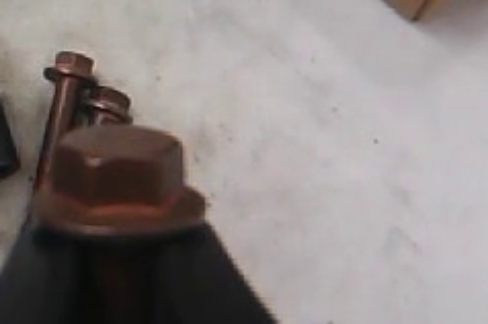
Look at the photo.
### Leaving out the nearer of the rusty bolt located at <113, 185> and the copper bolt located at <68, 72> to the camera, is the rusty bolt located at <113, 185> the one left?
no

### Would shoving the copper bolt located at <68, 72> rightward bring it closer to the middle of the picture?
yes

